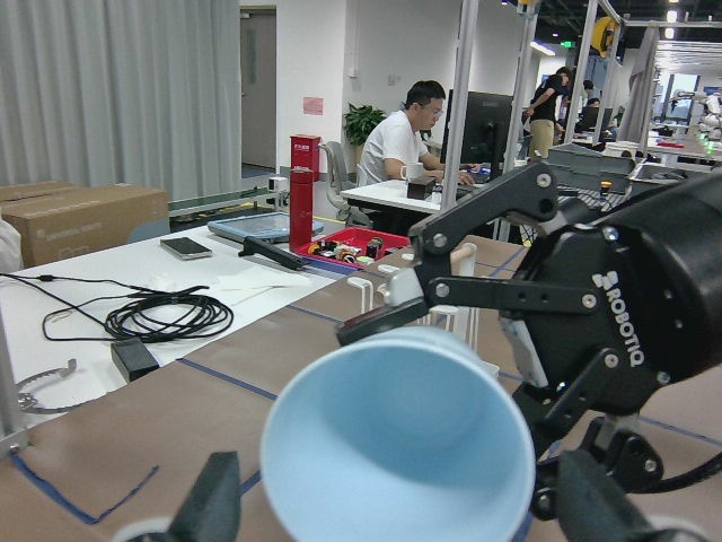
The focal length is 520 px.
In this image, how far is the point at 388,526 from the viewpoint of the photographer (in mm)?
195

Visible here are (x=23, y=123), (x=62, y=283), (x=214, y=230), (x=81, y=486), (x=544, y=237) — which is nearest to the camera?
(x=544, y=237)

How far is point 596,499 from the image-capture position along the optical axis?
0.123 metres

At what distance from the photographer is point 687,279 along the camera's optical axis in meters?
0.190

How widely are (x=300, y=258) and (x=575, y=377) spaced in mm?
1127

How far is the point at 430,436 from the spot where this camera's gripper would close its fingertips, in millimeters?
67

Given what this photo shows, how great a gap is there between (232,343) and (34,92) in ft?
10.684

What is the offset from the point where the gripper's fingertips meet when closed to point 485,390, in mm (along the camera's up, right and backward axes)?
(14, 33, -35)

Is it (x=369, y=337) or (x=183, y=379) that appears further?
(x=183, y=379)

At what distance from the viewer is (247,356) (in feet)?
2.411

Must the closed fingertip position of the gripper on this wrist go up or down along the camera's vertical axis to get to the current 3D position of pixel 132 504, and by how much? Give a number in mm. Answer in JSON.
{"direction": "down", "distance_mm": 150}

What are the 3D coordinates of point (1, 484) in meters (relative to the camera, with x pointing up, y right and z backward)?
(-0.194, -0.331, -0.475)

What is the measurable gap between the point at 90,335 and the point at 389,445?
84.3cm

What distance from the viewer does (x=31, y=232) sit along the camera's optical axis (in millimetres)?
2500

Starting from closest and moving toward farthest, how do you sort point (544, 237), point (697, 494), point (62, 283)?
point (544, 237) < point (697, 494) < point (62, 283)

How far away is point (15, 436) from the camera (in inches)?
19.85

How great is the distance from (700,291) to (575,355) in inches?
1.95

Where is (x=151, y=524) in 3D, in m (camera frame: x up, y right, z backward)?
(-0.215, -0.182, -0.447)

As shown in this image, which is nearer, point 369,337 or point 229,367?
point 369,337

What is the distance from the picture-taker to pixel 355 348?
0.573ft

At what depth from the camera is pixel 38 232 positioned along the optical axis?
2.540m

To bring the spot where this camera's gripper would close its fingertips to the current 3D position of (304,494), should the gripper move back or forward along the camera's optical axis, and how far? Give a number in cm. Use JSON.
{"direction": "forward", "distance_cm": 3.2}

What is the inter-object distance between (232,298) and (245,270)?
0.178m

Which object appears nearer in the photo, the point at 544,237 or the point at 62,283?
the point at 544,237

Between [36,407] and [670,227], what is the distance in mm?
780

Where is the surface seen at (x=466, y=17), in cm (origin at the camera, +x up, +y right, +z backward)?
(62.9, 25.3, -128.7)

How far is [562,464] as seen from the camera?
14.4cm
